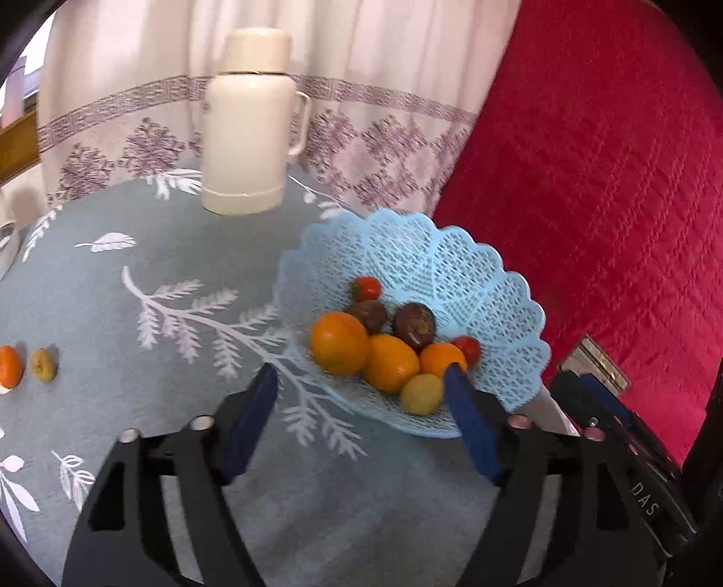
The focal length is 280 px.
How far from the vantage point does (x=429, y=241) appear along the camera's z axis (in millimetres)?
278

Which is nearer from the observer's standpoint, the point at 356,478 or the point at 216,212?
the point at 356,478

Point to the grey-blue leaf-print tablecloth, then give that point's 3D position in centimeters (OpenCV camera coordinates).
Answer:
[180,253], at (-18.7, -4.5, 24.7)

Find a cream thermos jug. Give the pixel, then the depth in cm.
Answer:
[246,126], 25.9 cm

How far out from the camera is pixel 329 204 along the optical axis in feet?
1.218

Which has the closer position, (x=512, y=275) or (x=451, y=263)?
(x=512, y=275)

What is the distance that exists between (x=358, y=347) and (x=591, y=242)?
88.1 cm

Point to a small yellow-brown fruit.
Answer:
[44,363]

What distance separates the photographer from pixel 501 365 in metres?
0.199

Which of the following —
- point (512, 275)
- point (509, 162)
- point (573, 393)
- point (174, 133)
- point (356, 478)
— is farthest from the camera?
point (509, 162)

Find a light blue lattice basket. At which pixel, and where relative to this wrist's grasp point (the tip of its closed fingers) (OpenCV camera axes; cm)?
[475,275], offset (11.7, -5.5, 13.2)

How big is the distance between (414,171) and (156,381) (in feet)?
2.896

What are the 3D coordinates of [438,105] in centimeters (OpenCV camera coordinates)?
(24.6, -58.4, 68.3)

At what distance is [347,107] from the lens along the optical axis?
58.7 cm

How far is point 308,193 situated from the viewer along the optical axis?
0.396 meters

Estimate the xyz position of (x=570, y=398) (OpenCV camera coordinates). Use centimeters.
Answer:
(11.2, 5.4, 10.8)

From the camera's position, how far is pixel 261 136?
0.278 meters

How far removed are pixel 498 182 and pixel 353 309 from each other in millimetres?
920

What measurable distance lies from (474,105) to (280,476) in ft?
3.735

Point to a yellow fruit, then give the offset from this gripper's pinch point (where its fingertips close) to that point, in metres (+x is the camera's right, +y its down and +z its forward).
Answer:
(421, 393), offset (0.038, 0.024, 0.027)

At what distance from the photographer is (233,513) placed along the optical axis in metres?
0.108

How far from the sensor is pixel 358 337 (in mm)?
164
